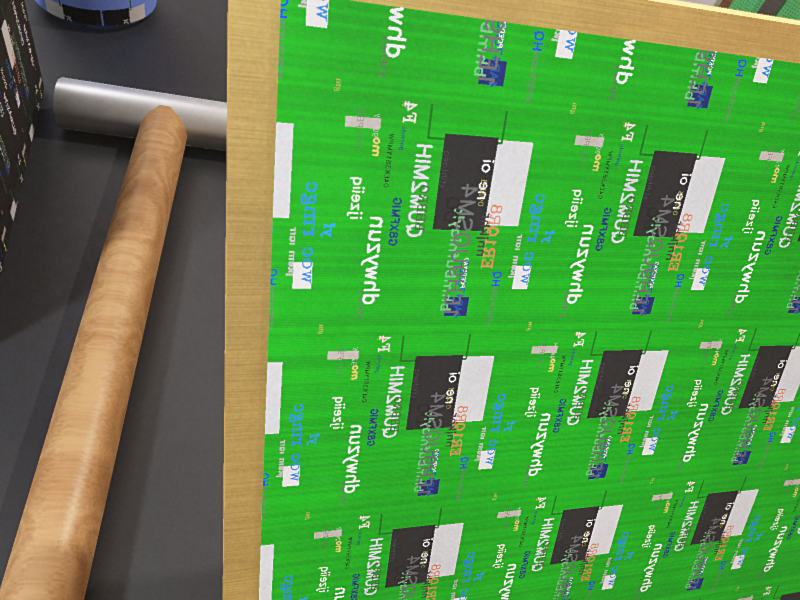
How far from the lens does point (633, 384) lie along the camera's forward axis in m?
0.173

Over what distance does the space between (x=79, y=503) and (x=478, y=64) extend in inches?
7.42

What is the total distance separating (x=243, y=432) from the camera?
0.479 ft

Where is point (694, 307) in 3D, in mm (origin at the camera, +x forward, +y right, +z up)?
(168, 79, -2)

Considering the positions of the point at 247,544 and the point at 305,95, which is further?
the point at 247,544

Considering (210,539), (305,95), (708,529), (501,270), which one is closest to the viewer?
(305,95)

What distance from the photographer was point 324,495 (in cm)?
15.9

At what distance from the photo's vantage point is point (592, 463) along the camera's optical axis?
0.592 ft

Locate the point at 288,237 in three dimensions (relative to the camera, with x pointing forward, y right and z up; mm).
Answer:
(131, -23, 13)

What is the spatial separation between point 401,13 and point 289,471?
10.6 centimetres

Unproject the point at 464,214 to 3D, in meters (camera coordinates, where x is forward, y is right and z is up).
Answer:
(0.140, 0.014, 0.019)

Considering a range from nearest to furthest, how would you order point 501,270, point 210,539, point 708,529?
point 501,270 → point 708,529 → point 210,539

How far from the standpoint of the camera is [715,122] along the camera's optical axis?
148 mm

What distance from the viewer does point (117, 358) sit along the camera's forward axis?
0.246 meters

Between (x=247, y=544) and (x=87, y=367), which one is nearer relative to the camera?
(x=247, y=544)

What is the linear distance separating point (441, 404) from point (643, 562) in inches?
4.01

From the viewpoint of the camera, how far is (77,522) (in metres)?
0.207

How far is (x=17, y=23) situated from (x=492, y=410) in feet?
1.020

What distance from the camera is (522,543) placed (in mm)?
185

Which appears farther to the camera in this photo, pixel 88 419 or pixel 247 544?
pixel 88 419

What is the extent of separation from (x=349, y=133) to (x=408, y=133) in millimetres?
12

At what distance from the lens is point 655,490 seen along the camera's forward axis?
0.631ft

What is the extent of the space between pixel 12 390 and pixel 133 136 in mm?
160
